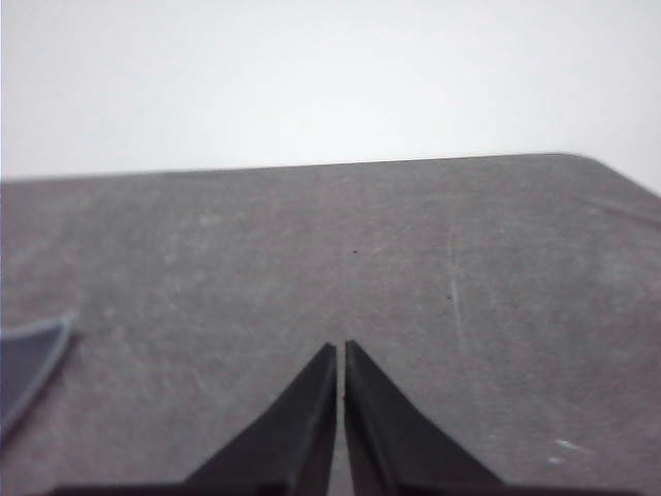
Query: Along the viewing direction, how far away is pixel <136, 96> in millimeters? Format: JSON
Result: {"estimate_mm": 665}
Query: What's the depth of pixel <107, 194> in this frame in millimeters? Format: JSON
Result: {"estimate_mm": 639}
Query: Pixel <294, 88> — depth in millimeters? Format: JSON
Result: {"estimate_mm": 671}
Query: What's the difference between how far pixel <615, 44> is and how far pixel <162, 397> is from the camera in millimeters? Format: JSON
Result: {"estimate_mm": 358}
